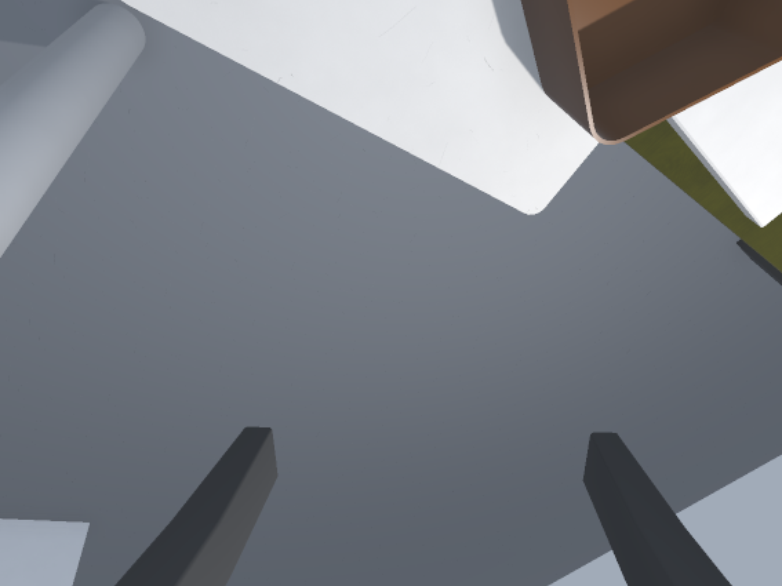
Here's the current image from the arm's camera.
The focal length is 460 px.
Input: Estimate the gripper-frame move that brings the fingertips to the bin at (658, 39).
Output: The move is 151 mm to the right, 122 mm up and 277 mm forward.
Input: Find the left/right offset of the spot at (694, 57) relative to the tips of the gripper.
Output: Maybe 168 mm to the right.
Input: The spot at (391, 99): nearer than 100 mm to the end effector's fingertips? Return a boolean.
Output: false
Input: How far are the pincers' tips from the spot at (535, 150)?
Output: 306 mm, roughly.
